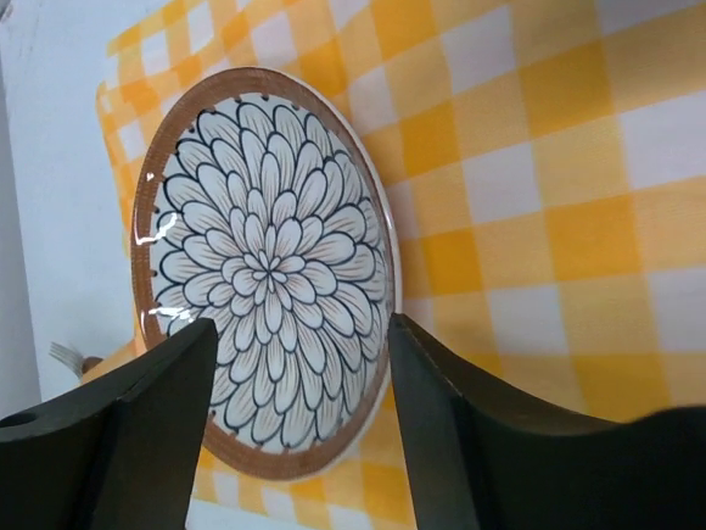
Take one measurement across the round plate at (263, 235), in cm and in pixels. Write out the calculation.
True span ≈ 19.5 cm
Edges: (254, 69), (278, 479)
Apparent span = √((278 − 254)² + (479 − 69)²) = 411 px
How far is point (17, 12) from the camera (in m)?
0.56
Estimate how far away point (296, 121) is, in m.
0.23
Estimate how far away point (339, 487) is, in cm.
24.5
